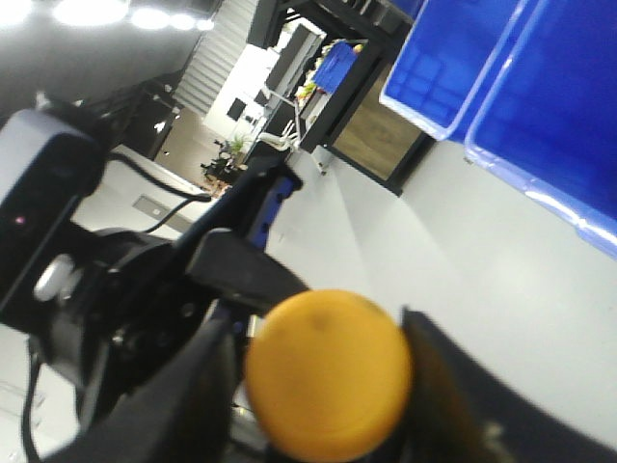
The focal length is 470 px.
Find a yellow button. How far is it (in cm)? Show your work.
Position in the image: (329, 366)
Edges: (246, 376), (411, 376)
Size in pixels = 411 - 246 = 165 px
True size ≈ 3.6 cm
Depth = focal length · true size / size in pixels = 470 · 3.6 / 165 = 10.3 cm
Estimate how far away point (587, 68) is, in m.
0.454
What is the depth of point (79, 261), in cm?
19.2
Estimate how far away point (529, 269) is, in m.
1.478
